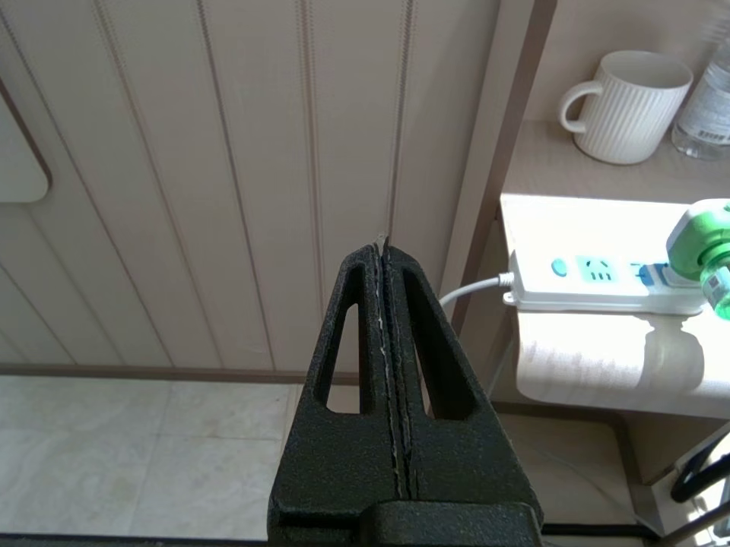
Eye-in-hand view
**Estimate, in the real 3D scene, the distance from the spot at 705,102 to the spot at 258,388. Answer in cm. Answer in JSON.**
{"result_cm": 100.7}

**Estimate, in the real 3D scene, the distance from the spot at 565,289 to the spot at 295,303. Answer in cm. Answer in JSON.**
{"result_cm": 64.2}

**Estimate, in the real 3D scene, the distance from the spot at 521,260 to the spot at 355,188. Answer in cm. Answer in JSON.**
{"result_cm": 38.2}

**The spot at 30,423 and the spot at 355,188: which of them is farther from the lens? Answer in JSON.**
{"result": "spot at 30,423"}

